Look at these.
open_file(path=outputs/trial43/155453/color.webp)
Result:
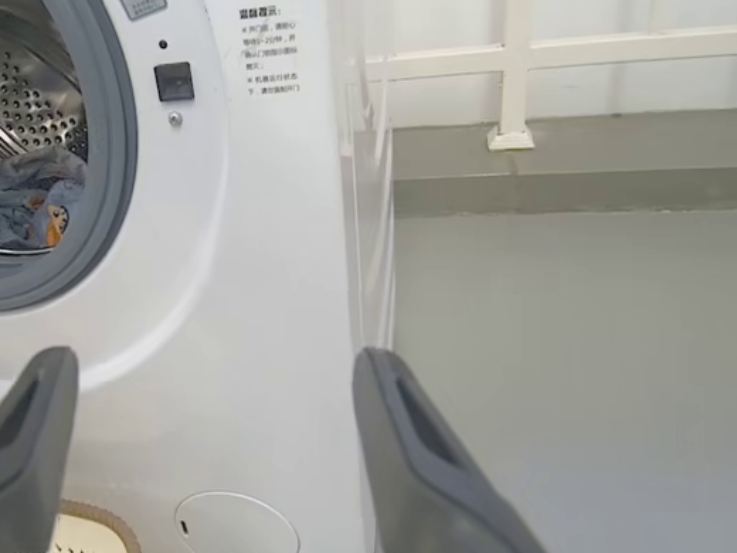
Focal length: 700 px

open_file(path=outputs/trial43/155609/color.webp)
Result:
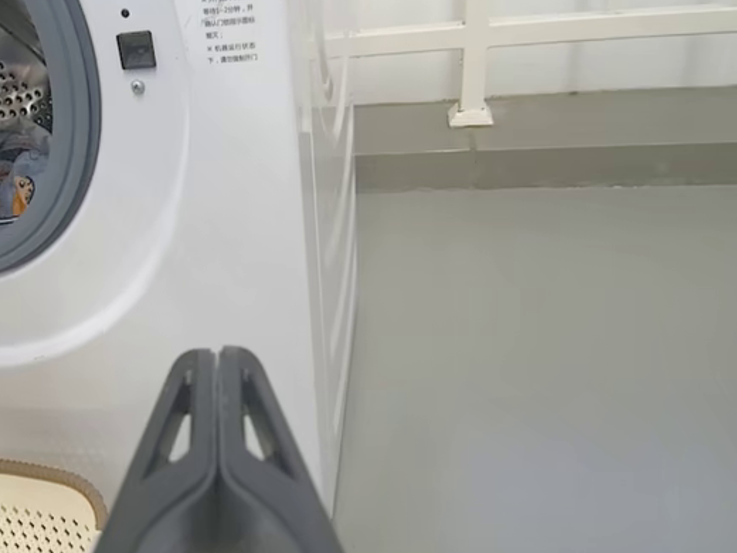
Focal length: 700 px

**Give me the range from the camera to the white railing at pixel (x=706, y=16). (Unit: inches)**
45.5 inches

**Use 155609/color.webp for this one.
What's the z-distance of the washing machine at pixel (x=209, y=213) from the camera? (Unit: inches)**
16.4 inches

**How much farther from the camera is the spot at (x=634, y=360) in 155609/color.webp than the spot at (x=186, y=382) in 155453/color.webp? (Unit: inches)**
14.7 inches

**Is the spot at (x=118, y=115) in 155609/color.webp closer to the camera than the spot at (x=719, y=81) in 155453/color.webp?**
yes

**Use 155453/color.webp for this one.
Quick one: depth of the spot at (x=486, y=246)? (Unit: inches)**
43.9 inches

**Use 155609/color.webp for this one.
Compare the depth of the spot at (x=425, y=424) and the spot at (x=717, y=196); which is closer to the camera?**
the spot at (x=425, y=424)

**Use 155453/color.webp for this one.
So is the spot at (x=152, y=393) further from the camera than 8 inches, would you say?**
yes

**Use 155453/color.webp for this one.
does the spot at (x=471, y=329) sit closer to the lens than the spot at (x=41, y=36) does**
no

